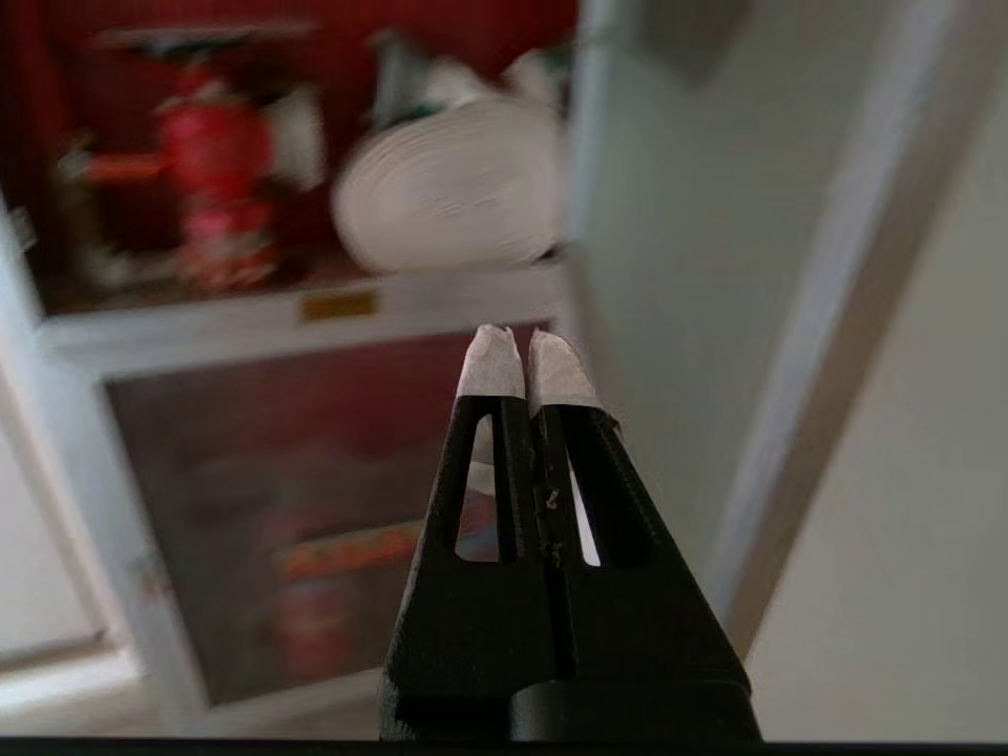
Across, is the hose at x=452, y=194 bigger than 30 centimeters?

No

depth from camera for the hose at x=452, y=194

Roughly 79.7 centimeters

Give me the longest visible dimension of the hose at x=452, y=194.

Roughly 26.3 centimeters

